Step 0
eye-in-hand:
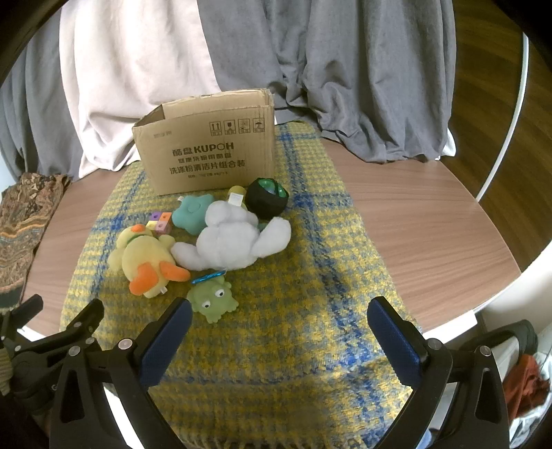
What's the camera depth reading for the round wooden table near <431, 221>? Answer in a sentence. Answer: The round wooden table near <431, 221> appears at a camera distance of 339 mm.
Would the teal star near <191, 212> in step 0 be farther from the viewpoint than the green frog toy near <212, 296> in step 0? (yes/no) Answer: Yes.
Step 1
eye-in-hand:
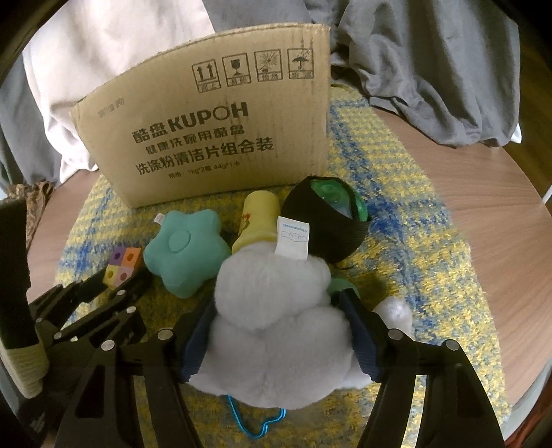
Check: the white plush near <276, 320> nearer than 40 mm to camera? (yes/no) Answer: No.
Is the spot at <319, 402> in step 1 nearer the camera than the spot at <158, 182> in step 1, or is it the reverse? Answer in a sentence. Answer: The spot at <319, 402> in step 1 and the spot at <158, 182> in step 1 differ in depth, and the closer of them is the spot at <319, 402> in step 1.
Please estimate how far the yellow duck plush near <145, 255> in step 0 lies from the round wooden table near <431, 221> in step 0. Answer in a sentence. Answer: The yellow duck plush near <145, 255> in step 0 and the round wooden table near <431, 221> in step 0 are 476 mm apart.
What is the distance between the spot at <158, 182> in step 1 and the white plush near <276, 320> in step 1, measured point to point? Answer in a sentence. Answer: The vector from the spot at <158, 182> in step 1 to the white plush near <276, 320> in step 1 has a length of 183 mm.
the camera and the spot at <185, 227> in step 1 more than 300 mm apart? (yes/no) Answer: No.
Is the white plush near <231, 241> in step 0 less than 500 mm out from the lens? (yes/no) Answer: Yes.
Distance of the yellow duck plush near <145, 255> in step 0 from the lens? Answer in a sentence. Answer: From the lens, the yellow duck plush near <145, 255> in step 0 is about 214 mm away.
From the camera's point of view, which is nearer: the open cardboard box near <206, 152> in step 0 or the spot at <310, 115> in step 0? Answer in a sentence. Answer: From the camera's viewpoint, the closer of the open cardboard box near <206, 152> in step 0 and the spot at <310, 115> in step 0 is the open cardboard box near <206, 152> in step 0.
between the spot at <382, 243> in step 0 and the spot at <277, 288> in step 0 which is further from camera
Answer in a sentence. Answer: Of the spot at <382, 243> in step 0 and the spot at <277, 288> in step 0, the one sitting further away is the spot at <382, 243> in step 0.
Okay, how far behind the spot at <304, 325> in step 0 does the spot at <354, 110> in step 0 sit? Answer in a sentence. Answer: The difference in camera distance, the spot at <354, 110> in step 0 minus the spot at <304, 325> in step 0, is 274 mm.
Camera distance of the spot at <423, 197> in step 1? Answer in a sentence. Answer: The spot at <423, 197> in step 1 appears at a camera distance of 185 mm.
